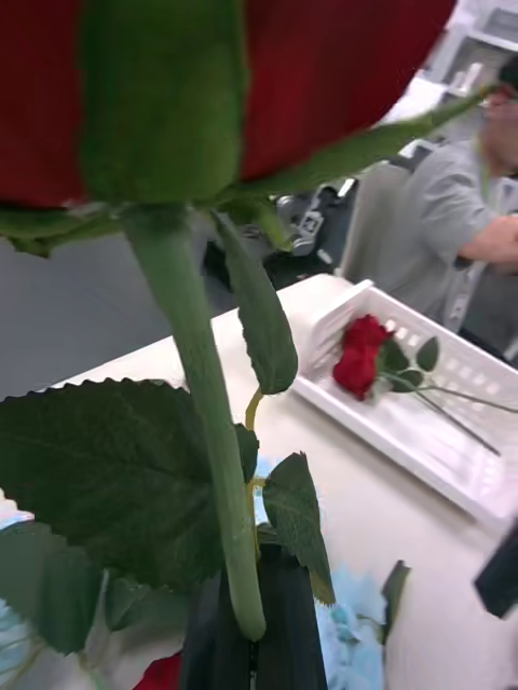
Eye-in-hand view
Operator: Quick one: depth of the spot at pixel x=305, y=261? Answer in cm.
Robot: Roughly 258.1 centimetres.
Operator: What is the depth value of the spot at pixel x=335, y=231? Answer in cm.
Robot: Roughly 233.8 centimetres.
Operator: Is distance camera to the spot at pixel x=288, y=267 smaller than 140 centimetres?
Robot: No.
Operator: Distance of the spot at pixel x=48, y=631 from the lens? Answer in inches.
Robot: Roughly 10.4 inches.
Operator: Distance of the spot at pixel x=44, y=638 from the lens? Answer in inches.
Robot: Roughly 10.3 inches.
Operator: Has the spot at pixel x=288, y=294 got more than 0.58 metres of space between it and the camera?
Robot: Yes.
